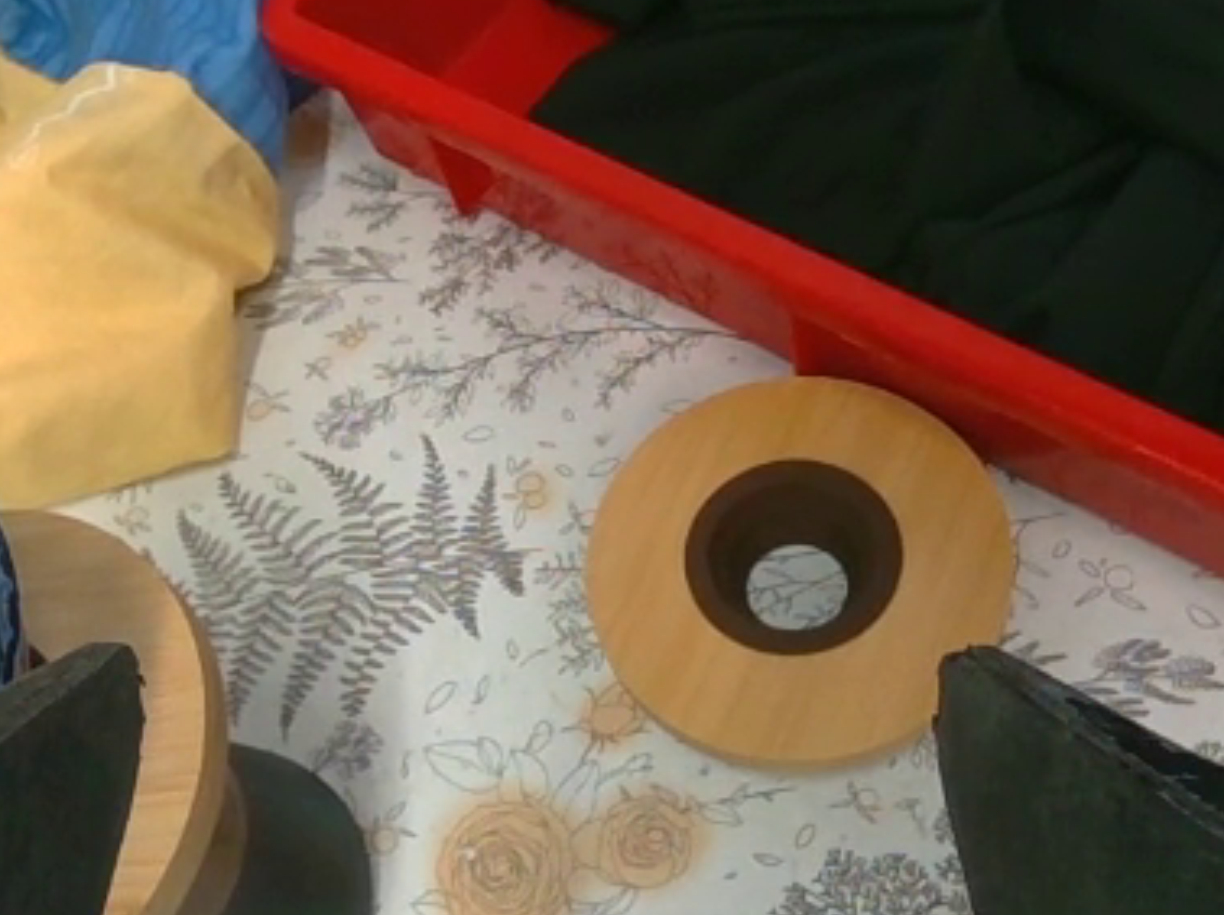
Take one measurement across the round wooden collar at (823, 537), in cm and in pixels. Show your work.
Real size ≈ 11.8 cm
Opposite edges: (666, 721), (928, 416)
Size in pixels = √((928 − 666)² + (721 − 416)²) = 402 px
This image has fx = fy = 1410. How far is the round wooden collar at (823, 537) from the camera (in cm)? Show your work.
Depth = focal length × real size ÷ size in pixels = 1410 × 11.8 ÷ 402 = 41.4 cm
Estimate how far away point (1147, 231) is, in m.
0.367
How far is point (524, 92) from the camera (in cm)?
52.8
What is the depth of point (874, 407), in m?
0.414
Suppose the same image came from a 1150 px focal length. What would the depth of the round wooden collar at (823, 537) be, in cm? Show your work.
Depth = focal length × real size ÷ size in pixels = 1150 × 11.8 ÷ 402 = 33.8 cm
